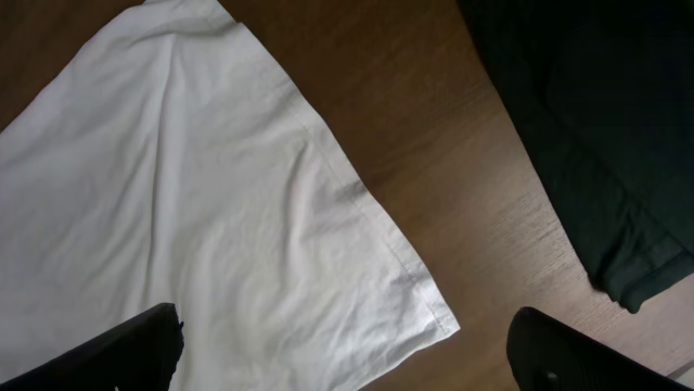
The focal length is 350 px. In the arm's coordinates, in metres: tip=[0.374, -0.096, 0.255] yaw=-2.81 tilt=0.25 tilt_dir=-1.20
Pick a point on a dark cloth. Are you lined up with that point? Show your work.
Dark cloth: at (589, 59)
Spot straight below the gripper: (347, 182)
Gap right in the image ≈ 0.223 m
Gap up in the image ≈ 0.118 m
Image right, in the arm's axes = (cos(yaw), sin(yaw)) = (cos(-2.81), sin(-2.81)) = (-0.946, -0.326)
Image up, in the arm's axes = (-sin(yaw), cos(yaw)) = (0.326, -0.946)
Move = gap right · image right + gap up · image up = 0.223 · (-0.946, -0.326) + 0.118 · (0.326, -0.946) = (-0.172, -0.184) m
New position = tip + move = (0.374, -0.096) + (-0.172, -0.184) = (0.202, -0.280) m
Length of the move = √((-0.172)² + (-0.184)²) = 0.252 m
Lined up (within 0.02 m)? 0.252 ≥ 0.02, so no
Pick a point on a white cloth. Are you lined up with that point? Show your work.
White cloth: at (187, 200)
Spot straight below the gripper: (347, 182)
Gap right in the image ≈ -0.163 m
Gap up in the image ≈ -0.020 m
Image right, in the arm's axes = (cos(yaw), sin(yaw)) = (cos(-2.81), sin(-2.81)) = (-0.946, -0.326)
Image up, in the arm's axes = (-sin(yaw), cos(yaw)) = (0.326, -0.946)
Move = gap right · image right + gap up · image up = -0.163 · (-0.946, -0.326) + (-0.020) · (0.326, -0.946) = (0.148, 0.072) m
New position = tip + move = (0.374, -0.096) + (0.148, 0.072) = (0.522, -0.024) m
Length of the move = √(0.148² + 0.072²) = 0.165 m
Lined up (within 0.02 m)? 0.165 ≥ 0.02, so no
